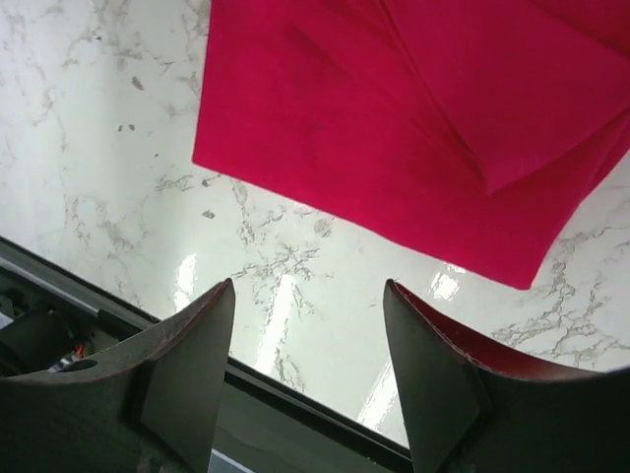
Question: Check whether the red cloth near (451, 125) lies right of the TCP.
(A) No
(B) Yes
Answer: (B) Yes

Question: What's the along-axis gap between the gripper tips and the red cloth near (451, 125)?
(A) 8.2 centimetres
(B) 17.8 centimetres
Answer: (A) 8.2 centimetres

